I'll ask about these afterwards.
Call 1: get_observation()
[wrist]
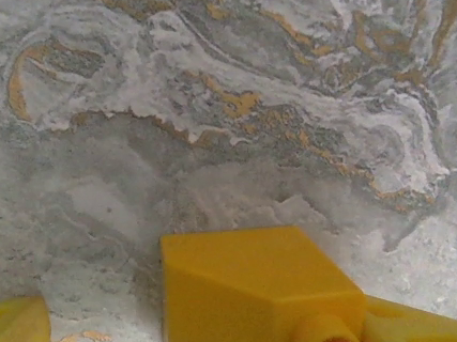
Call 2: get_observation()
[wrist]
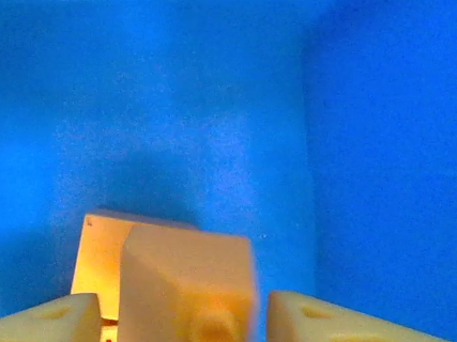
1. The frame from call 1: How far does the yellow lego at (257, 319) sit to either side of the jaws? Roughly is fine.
Roughly 12 mm right.
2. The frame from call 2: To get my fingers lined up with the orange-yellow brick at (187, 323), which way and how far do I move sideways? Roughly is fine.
Estimate: 1 mm right.
